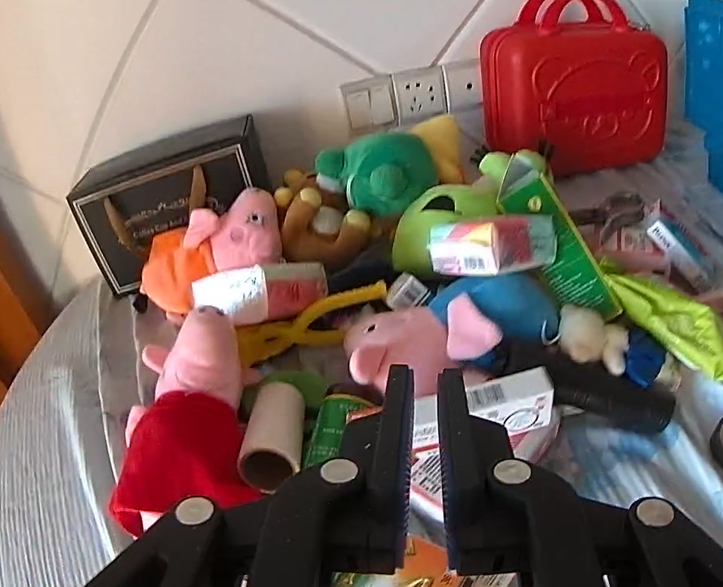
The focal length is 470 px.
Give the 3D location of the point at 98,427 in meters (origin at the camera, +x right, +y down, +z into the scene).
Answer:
(-0.295, 0.151, 0.442)

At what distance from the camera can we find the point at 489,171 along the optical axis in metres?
0.484

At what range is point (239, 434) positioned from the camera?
13.28 inches

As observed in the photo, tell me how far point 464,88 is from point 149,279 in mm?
552

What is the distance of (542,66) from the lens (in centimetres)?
53.7

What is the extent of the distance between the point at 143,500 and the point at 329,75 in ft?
1.985

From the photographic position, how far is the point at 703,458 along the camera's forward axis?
277 mm

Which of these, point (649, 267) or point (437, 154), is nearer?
point (649, 267)

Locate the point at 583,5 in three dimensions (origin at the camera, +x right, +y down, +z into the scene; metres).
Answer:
(0.337, -0.451, 0.563)

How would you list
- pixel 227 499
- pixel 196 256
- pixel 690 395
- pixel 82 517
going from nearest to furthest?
pixel 227 499
pixel 690 395
pixel 82 517
pixel 196 256

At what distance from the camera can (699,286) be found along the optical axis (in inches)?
15.66

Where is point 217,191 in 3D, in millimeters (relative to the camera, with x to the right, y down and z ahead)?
(-192, -130, 580)

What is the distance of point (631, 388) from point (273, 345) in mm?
326

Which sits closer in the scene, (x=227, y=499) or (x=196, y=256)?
(x=227, y=499)

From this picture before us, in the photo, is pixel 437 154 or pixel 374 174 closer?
pixel 374 174

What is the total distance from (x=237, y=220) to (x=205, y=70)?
10.34 inches

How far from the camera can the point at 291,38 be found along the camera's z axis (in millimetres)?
598

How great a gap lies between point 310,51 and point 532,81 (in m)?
0.325

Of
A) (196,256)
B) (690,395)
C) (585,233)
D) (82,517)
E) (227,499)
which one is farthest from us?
(196,256)

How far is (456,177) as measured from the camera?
1.807ft

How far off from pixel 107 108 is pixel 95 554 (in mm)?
589

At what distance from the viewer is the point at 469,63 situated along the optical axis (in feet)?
2.179

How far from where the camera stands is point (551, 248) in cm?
38.1
